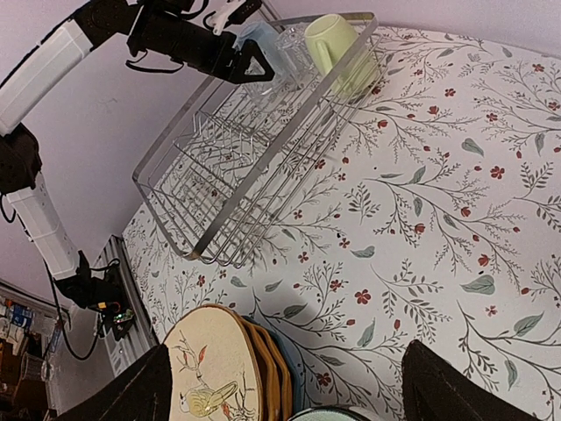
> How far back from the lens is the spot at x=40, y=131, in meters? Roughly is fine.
0.51 meters.
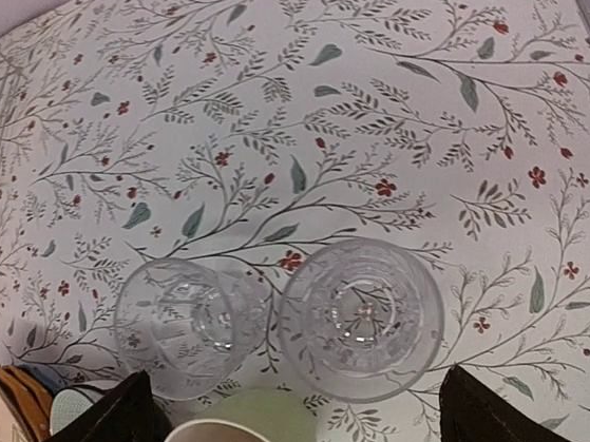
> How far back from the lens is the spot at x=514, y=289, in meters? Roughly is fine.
0.23 meters.
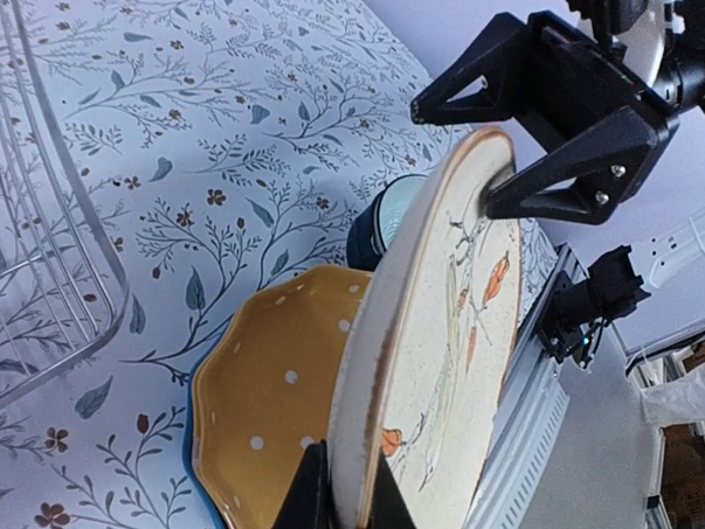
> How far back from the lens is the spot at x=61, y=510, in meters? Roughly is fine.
0.15 meters.
